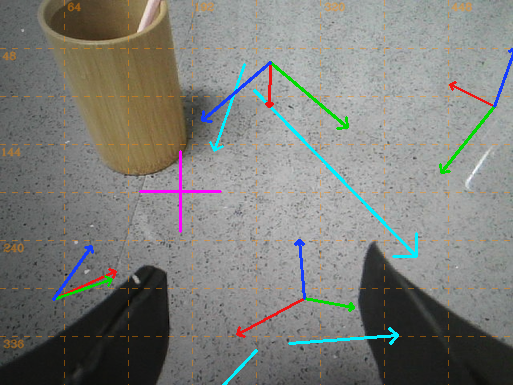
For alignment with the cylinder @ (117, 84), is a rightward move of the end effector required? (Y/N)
N
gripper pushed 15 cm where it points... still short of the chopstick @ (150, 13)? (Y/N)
Y
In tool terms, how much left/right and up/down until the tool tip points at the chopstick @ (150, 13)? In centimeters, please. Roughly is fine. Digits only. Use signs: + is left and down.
[+7, -8]
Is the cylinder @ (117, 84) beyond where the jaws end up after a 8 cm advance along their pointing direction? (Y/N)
Y
